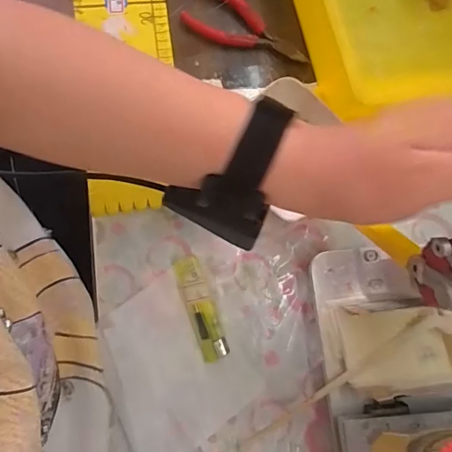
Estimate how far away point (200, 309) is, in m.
0.333
